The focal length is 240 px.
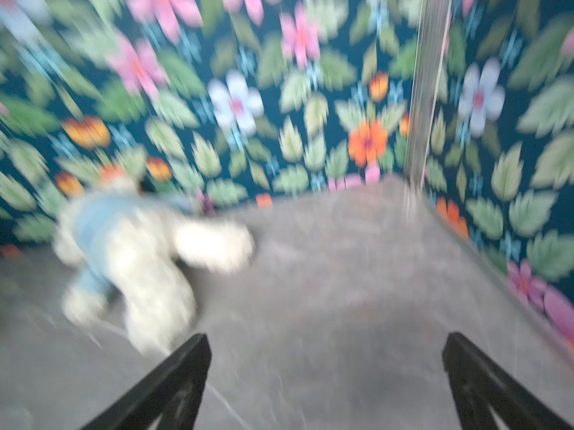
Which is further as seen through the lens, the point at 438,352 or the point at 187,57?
the point at 187,57

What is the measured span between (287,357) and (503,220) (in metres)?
0.345

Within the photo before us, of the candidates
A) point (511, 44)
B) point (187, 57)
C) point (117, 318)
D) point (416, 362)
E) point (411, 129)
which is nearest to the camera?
point (416, 362)

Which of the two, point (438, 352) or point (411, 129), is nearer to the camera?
point (438, 352)

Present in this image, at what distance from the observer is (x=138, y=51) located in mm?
383

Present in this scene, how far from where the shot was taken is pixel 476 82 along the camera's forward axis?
1.040 feet

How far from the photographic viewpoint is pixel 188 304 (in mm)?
317

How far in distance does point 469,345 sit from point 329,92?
422 millimetres

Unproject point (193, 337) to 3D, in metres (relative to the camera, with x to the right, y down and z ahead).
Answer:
(-0.033, 0.042, 0.095)

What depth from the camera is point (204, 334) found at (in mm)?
101

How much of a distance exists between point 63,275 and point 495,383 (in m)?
0.574

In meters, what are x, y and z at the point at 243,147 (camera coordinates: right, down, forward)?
(-0.078, -0.120, 0.466)

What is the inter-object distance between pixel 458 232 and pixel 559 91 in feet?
0.680

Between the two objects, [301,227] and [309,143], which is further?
[309,143]

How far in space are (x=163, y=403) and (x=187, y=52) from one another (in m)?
0.431

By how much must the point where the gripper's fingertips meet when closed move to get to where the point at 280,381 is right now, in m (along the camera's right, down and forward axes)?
(-0.018, 0.110, 0.159)

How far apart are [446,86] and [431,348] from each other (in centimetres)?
38.0

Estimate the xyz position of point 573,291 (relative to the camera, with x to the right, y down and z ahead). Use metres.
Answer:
(0.330, 0.083, 0.237)

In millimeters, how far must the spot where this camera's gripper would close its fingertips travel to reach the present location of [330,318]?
213

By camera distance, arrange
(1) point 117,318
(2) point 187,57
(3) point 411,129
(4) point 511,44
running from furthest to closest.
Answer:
(3) point 411,129, (2) point 187,57, (1) point 117,318, (4) point 511,44

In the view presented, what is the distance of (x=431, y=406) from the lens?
8.23 inches

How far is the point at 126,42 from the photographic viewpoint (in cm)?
37.6

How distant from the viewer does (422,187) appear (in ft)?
1.545

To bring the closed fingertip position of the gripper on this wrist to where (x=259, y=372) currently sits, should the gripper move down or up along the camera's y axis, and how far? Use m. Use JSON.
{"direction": "down", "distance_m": 0.107}

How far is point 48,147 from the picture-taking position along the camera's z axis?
0.453m

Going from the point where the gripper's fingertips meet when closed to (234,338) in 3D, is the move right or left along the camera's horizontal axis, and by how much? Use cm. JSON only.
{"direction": "left", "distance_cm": 7.3}

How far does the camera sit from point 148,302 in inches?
11.42
